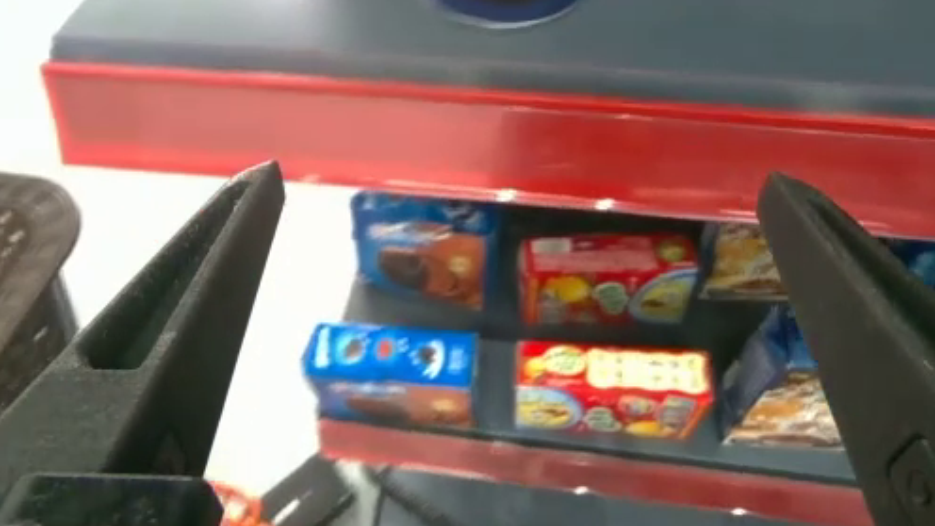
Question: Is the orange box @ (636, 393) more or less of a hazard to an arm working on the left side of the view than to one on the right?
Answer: less

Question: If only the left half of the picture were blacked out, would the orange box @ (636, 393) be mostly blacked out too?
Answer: no

